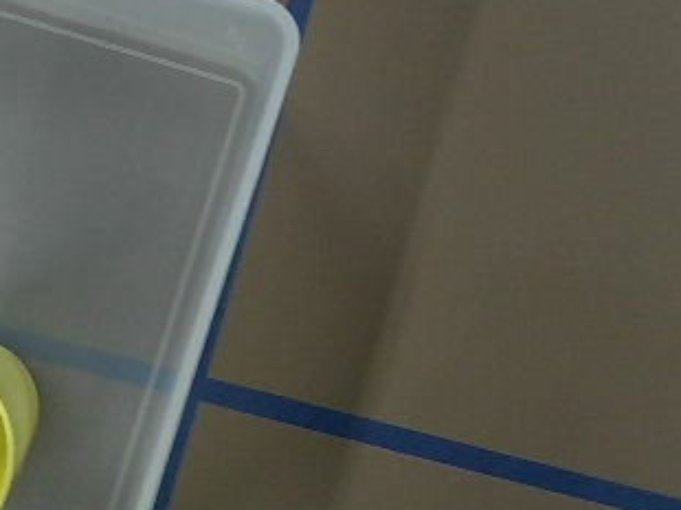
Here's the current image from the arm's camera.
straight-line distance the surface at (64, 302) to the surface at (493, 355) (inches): 6.7
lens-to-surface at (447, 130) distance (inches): 16.1
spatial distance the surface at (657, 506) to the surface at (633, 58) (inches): 7.2
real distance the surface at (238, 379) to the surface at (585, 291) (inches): 5.7
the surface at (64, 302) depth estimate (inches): 15.7
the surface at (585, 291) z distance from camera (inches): 16.4
